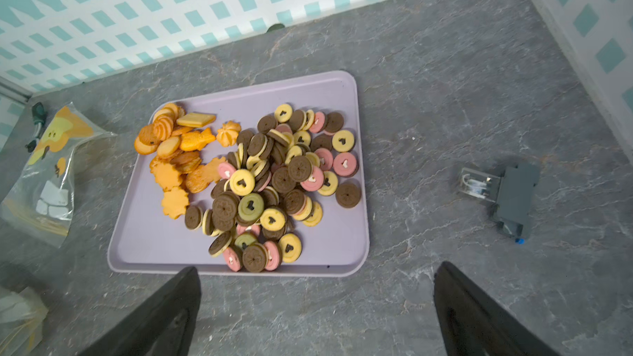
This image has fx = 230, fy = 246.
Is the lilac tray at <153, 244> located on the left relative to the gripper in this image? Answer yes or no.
Yes

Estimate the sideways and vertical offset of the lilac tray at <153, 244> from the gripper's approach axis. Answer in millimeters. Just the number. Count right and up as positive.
-240, -182

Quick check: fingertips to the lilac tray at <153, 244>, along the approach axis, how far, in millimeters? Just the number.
189

